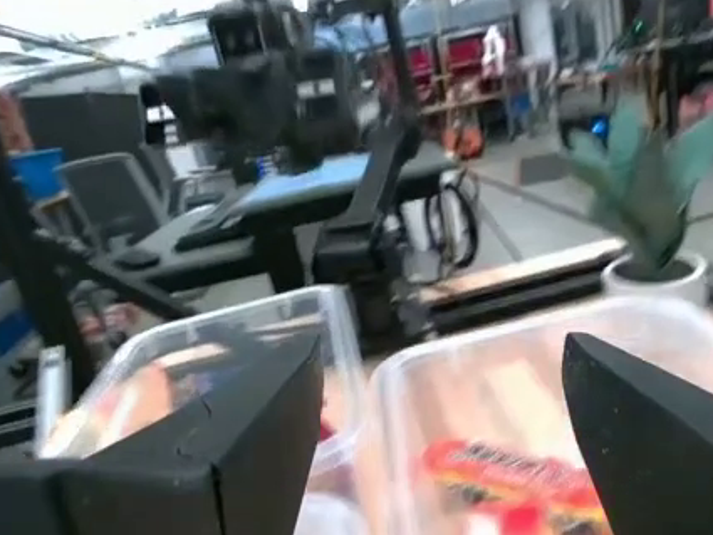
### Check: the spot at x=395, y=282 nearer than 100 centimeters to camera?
yes

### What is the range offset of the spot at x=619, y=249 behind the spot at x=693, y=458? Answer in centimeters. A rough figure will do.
roughly 68 centimeters

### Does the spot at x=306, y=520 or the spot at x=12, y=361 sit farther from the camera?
the spot at x=12, y=361

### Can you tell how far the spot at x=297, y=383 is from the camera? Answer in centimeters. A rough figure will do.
roughly 8 centimeters

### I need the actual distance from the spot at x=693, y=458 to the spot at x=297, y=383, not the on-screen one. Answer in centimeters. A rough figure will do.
roughly 6 centimeters

